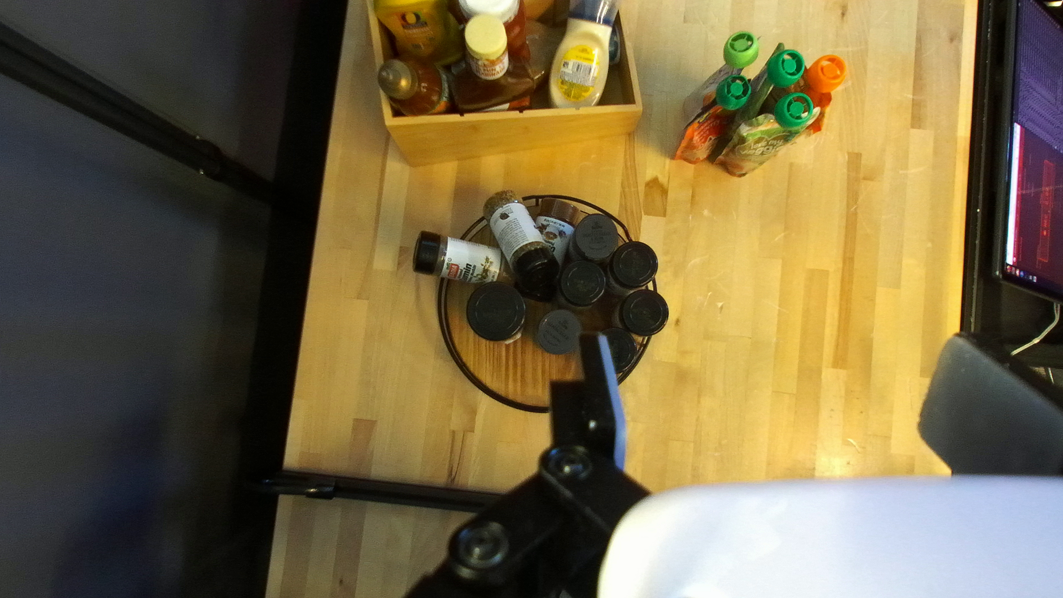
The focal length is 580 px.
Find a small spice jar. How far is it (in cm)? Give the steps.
Position in the image: (640, 316)
Edges: (621, 301), (665, 323)
Span in the image = sqrt((665 - 621)**2 + (323 - 301)**2) = 49 px
Real span ~ 4.6 cm
Depth = focal length * real span / span in the image = 580 * 4.6 / 49 = 54.4 cm
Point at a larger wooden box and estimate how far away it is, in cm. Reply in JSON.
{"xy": [437, 138], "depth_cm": 62.3}
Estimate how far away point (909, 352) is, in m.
0.68
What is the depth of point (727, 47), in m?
0.56
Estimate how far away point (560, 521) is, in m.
0.10
